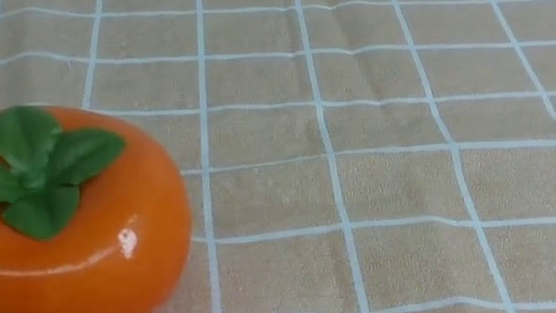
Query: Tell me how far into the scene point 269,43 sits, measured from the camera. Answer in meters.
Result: I'd estimate 0.412 meters.
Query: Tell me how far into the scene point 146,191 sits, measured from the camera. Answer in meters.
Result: I'd estimate 0.248 meters.
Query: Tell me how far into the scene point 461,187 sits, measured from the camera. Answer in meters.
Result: I'd estimate 0.331 meters.
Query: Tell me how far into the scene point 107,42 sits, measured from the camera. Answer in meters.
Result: I'd estimate 0.410 meters.
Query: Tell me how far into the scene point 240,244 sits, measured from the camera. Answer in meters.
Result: I'd estimate 0.306 meters.
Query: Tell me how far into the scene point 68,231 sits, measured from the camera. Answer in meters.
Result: I'd estimate 0.235 meters.
